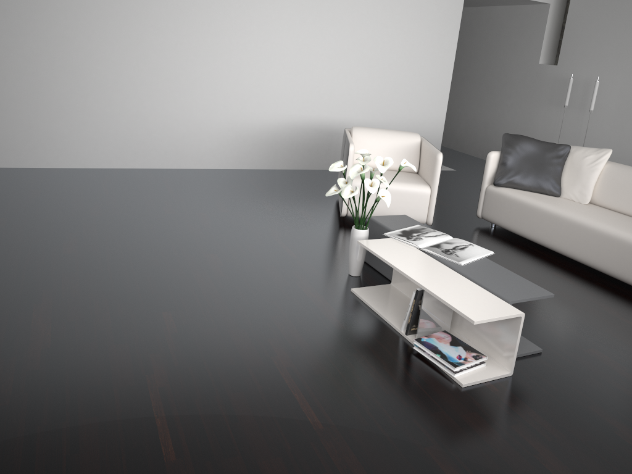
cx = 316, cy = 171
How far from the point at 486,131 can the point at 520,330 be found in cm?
617

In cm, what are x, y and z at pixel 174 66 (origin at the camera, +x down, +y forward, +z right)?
(-104, 540, -141)

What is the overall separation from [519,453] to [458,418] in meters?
0.25

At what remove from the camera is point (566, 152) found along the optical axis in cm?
460

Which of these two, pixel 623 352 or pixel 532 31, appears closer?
pixel 623 352

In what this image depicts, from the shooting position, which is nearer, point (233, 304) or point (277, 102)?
point (233, 304)

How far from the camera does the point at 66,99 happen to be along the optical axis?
5070 mm

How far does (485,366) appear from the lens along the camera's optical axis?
8.20 feet

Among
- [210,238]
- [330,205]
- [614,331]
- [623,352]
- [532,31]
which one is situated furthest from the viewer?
[532,31]

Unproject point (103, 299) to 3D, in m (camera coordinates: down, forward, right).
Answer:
(0.65, 2.78, -1.08)

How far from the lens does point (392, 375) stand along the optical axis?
2380mm

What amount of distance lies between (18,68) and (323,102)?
120 inches

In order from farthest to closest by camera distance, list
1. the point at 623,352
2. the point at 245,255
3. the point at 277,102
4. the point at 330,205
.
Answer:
the point at 277,102 → the point at 330,205 → the point at 245,255 → the point at 623,352

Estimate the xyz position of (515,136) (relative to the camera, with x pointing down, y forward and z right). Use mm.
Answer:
(-303, 4700, 1727)

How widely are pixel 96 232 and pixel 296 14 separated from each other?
323cm

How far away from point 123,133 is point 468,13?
5.80 meters

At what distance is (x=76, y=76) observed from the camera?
16.6ft

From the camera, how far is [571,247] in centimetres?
396

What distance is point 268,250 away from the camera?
3680mm

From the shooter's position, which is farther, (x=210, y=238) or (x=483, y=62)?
(x=483, y=62)

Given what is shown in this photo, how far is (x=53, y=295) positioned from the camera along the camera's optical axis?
2.76 meters

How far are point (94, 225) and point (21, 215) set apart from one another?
55 centimetres

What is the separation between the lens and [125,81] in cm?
524
